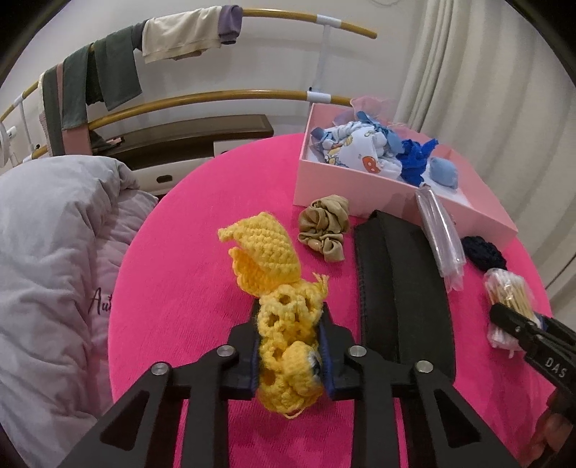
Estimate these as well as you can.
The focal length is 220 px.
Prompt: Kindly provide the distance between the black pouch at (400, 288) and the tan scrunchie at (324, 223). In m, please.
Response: They're about 0.07 m apart.

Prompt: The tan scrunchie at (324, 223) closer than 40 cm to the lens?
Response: Yes

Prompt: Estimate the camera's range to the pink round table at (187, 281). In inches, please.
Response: Somewhere near 6 in.

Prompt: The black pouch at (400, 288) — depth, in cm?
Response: Close to 12 cm.

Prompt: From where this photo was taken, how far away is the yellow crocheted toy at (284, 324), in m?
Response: I'd estimate 0.09 m.

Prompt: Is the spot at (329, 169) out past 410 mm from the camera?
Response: No

